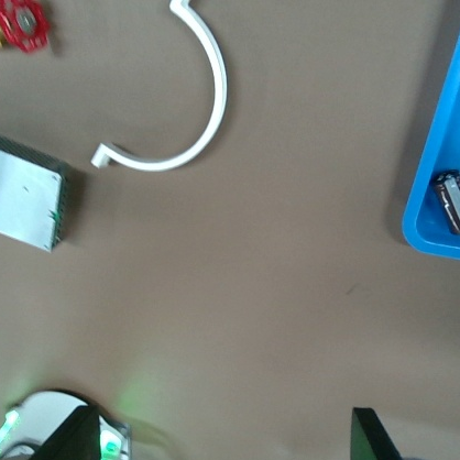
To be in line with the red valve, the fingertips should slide 8 inches to the left.
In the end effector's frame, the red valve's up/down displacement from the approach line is 11 inches up.
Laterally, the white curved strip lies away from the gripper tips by 6 inches to the left.
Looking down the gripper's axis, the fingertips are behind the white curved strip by 12 inches.
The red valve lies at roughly 15 inches from the camera.
